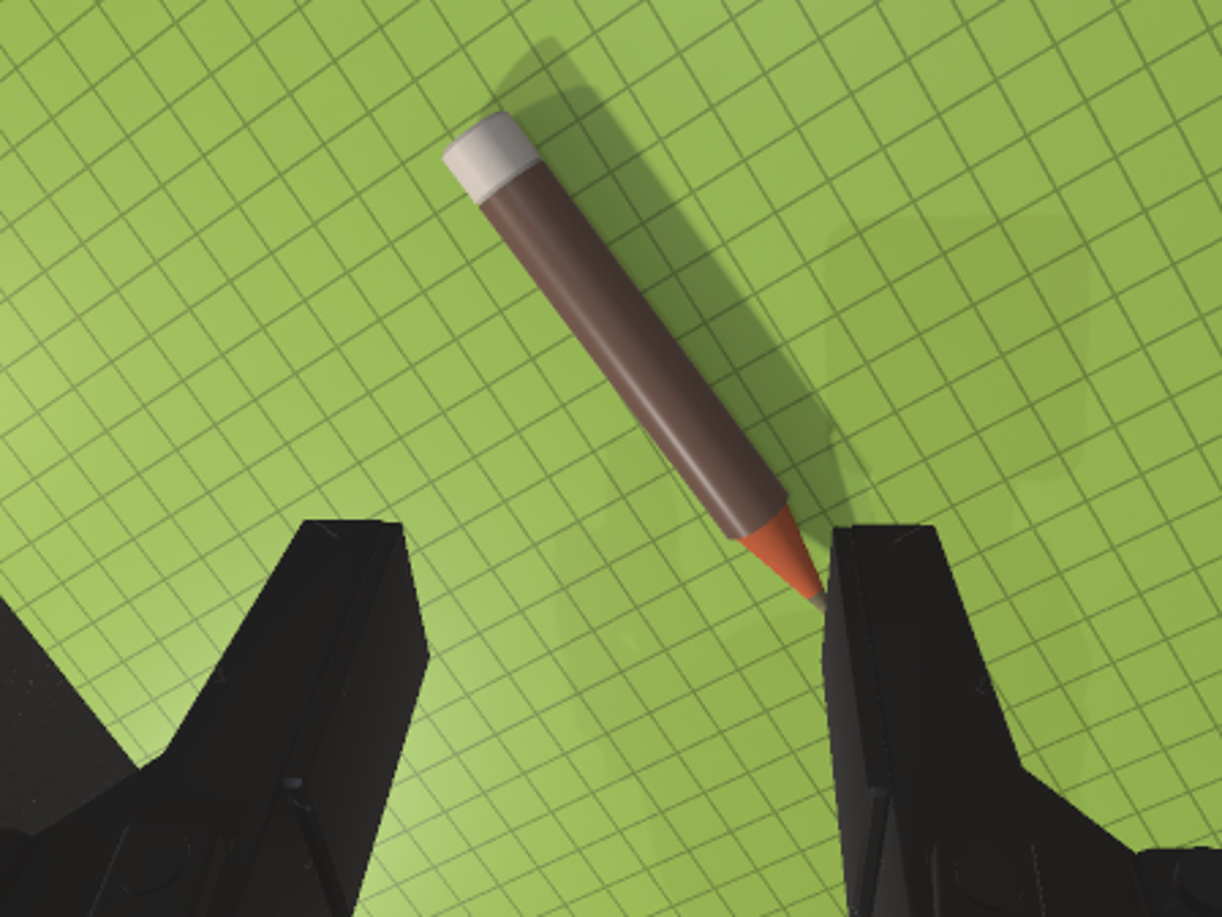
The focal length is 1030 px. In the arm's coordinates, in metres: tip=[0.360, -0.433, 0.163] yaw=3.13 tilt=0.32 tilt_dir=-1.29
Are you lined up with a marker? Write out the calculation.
Marker: pixel (630, 344)
Where the gripper would land: (723, 317)
Gap right in the picture ≈ -0.018 m
Gap up in the picture ≈ -0.002 m
Picture right, in the arm's axes = (cos(yaw), sin(yaw)) = (cos(3.13), sin(3.13)) = (-1.000, 0.012)
Picture up, in the arm's axes = (-sin(yaw), cos(yaw)) = (-0.012, -1.000)
Move = gap right × picture right + gap up × picture up = -0.018 × (-1.000, 0.012) + (-0.002) × (-0.012, -1.000) = (0.018, 0.002) m
Goal = tip + move = (0.360, -0.433) + (0.018, 0.002) = (0.378, -0.431) m
Distance to move = √(0.018² + 0.002²) = 0.018 m
Lined up (within 0.02 m)? 0.018 < 0.02, so yes
